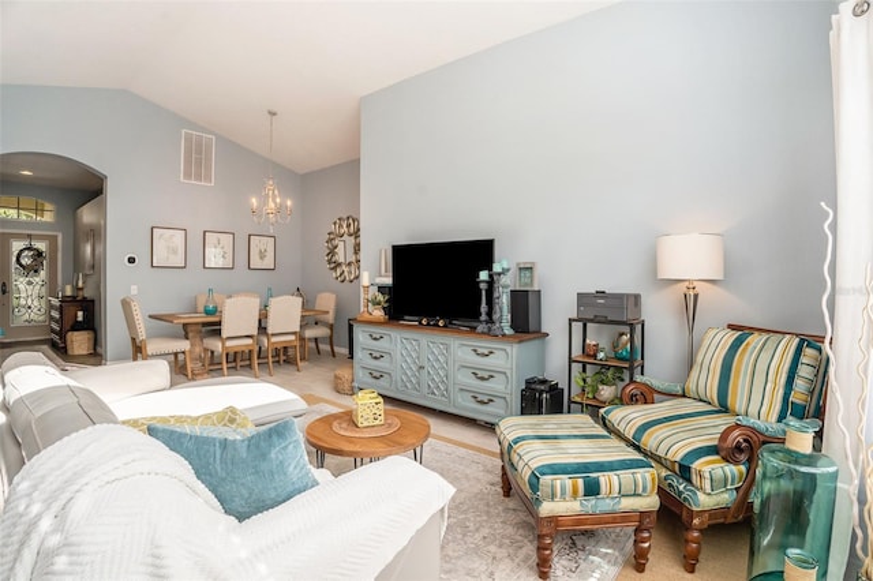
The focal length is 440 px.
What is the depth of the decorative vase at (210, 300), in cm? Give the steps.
Edge pixels: (210, 287), (210, 315)
Physical size ≈ 35.1 cm
Size in the image = 315 − 287 = 28 px
Distance = focal length × physical size ÷ size in the image = 440 × 35.1 ÷ 28 = 551.6 cm
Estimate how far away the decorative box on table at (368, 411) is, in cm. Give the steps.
Edge pixels: (367, 389), (367, 427)
Physical size ≈ 20.3 cm
Size in the image = 427 − 389 = 38 px
Distance = focal length × physical size ÷ size in the image = 440 × 20.3 ÷ 38 = 235.1 cm
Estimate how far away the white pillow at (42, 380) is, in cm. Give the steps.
Edge pixels: (5, 405), (80, 384)
Physical size ≈ 26.1 cm
Size in the image = √((80 − 5)² + (405 − 384)²) = 78 px
Distance = focal length × physical size ÷ size in the image = 440 × 26.1 ÷ 78 = 147.2 cm
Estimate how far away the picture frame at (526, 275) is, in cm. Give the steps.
Edge pixels: (526, 261), (526, 289)
Physical size ≈ 22.9 cm
Size in the image = 289 − 261 = 28 px
Distance = focal length × physical size ÷ size in the image = 440 × 22.9 ÷ 28 = 359.9 cm
